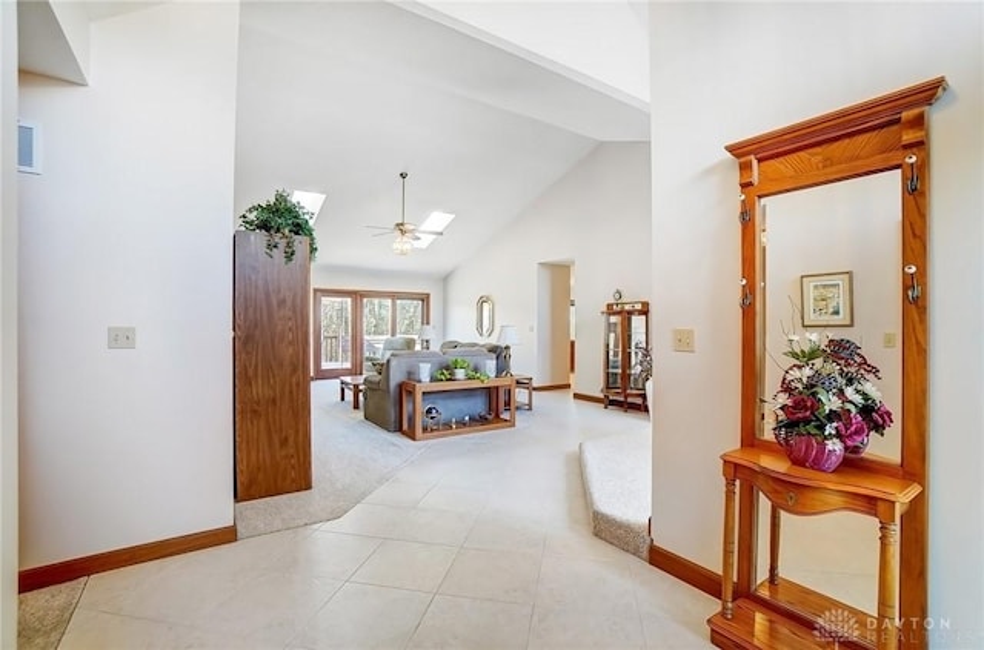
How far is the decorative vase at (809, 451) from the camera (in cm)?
154.2
